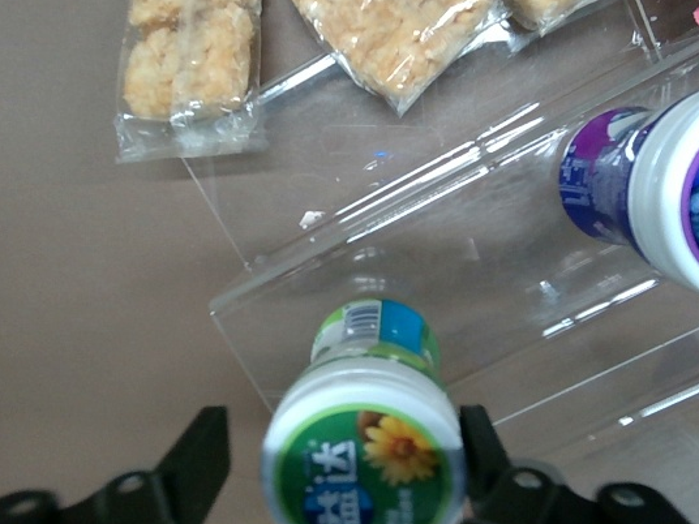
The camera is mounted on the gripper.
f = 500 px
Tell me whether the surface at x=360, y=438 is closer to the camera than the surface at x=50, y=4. Yes
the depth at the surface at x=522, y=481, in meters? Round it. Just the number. 0.10
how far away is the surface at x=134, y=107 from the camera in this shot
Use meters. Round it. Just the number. 0.25
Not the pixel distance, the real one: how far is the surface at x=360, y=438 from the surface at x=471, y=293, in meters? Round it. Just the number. 0.15
